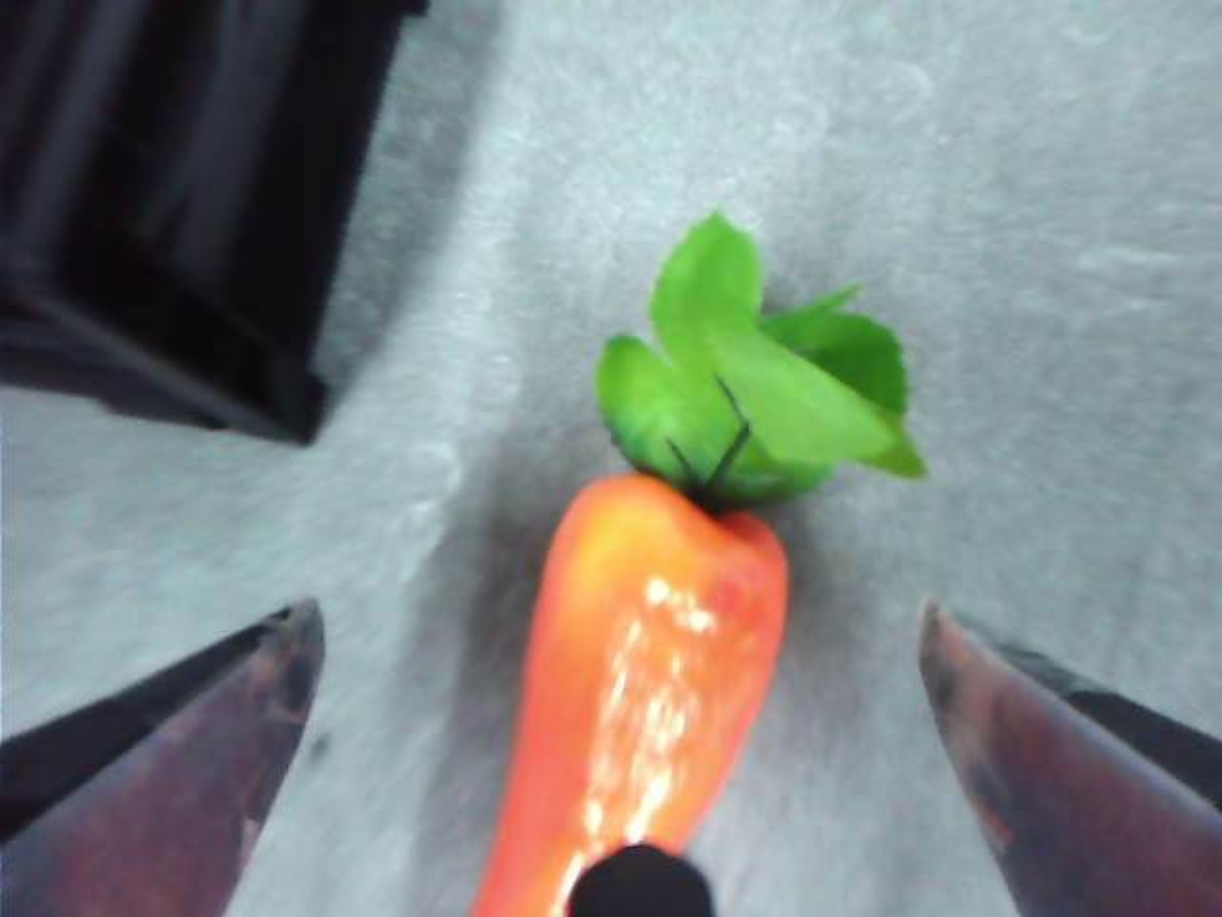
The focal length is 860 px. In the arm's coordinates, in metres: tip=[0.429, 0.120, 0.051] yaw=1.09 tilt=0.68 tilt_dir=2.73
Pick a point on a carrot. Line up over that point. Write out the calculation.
Carrot: at (650, 690)
Going straight down, the gripper lands at: (625, 622)
Gap right in the picture ~ 0.004 m
Gap up in the picture ~ -0.010 m
Picture right, in the arm's axes = (cos(yaw), sin(yaw)) = (cos(1.09), sin(1.09)) = (0.462, 0.887)
Picture up, in the arm's axes = (-sin(yaw), cos(yaw)) = (-0.887, 0.462)
Move = gap right * picture right + gap up * picture up = 0.004 * (0.462, 0.887) + (-0.010) * (-0.887, 0.462) = (0.011, -0.001) m
New position = tip + move = (0.429, 0.120) + (0.011, -0.001) = (0.440, 0.119) m
Length of the move = sqrt(0.011**2 + (-0.001)**2) = 0.011 m
Lined up already (within 0.02 m)? 0.011 < 0.02, so yes
